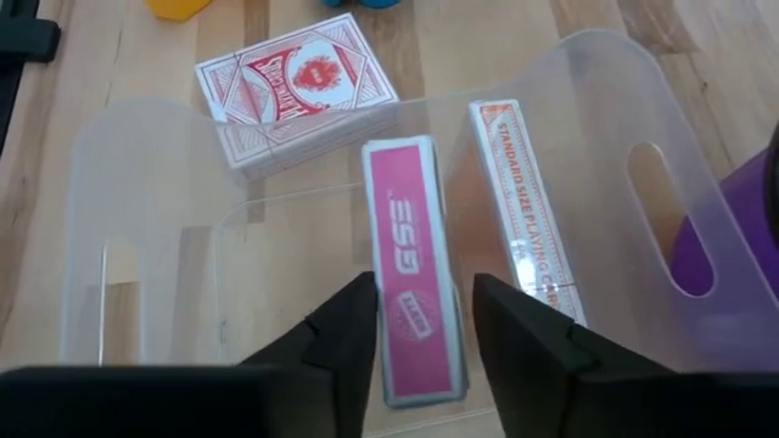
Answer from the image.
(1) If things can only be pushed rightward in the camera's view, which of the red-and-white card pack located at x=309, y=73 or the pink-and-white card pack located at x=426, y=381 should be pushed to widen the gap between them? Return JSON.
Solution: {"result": "the pink-and-white card pack"}
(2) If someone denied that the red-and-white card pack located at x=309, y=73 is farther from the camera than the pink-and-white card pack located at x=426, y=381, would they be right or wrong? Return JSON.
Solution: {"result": "wrong"}
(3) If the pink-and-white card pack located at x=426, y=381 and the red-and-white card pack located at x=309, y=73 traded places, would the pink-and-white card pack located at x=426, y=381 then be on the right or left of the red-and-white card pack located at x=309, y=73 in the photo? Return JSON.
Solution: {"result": "left"}
